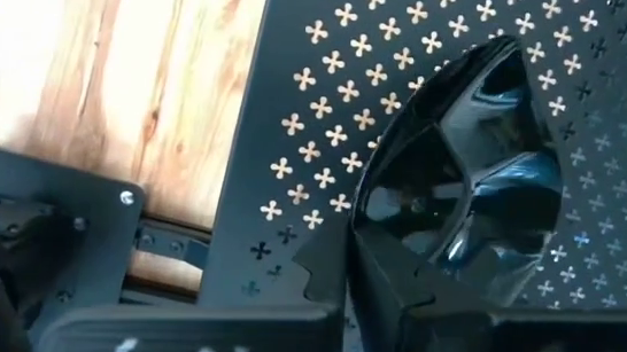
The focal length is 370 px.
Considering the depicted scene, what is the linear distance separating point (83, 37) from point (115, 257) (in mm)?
156

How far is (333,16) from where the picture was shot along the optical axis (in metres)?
0.12

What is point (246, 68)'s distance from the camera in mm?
272

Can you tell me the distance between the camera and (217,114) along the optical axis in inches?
10.91

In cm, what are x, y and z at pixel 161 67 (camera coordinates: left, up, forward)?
(10.9, 7.8, 26.5)

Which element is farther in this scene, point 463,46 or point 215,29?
point 215,29

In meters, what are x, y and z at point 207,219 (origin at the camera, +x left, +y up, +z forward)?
(0.083, -0.034, 0.293)

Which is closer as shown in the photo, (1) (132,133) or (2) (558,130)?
(2) (558,130)

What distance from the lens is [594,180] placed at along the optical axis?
0.15 meters

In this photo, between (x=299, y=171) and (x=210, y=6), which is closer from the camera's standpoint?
(x=299, y=171)

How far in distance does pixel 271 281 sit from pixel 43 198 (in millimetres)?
203

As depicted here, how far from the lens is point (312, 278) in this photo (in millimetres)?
66

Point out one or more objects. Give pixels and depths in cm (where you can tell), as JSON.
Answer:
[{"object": "tray", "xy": [326, 108], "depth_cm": 13.2}, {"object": "angular plate", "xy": [470, 165]}]

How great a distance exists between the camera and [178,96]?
0.890ft

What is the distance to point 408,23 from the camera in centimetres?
12.8

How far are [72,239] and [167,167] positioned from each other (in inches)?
3.09

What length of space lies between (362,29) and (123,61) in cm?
20.5

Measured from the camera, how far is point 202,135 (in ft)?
0.92
